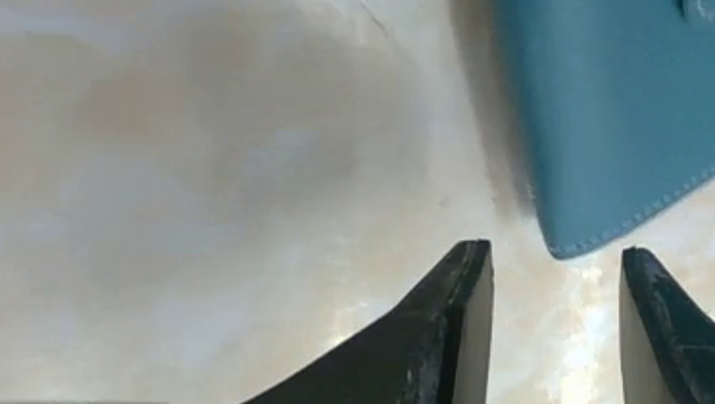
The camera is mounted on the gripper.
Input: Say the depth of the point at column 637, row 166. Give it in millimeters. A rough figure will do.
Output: 173
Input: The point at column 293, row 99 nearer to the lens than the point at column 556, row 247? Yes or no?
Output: yes
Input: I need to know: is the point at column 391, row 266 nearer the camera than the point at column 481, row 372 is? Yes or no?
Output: no
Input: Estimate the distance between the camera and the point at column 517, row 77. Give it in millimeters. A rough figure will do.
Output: 156
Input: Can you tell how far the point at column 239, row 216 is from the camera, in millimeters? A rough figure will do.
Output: 159
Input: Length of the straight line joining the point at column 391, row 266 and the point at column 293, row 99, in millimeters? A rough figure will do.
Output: 45
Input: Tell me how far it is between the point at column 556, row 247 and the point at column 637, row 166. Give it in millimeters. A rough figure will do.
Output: 25
